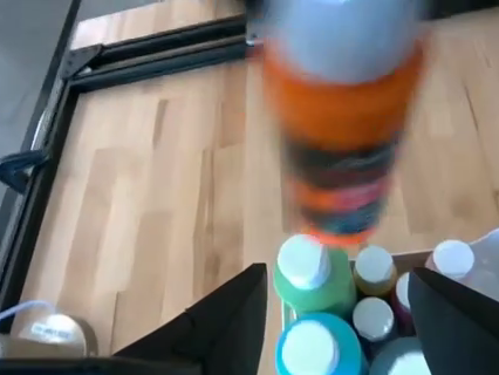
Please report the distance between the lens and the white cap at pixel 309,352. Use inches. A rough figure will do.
7 inches

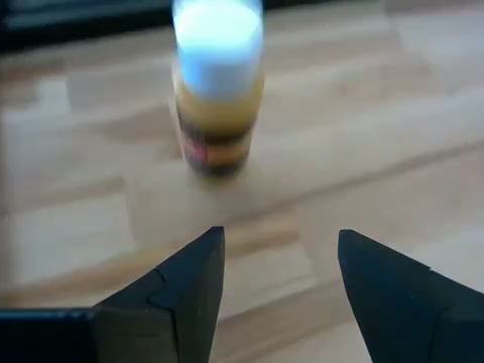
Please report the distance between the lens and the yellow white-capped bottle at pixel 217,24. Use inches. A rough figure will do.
4 inches

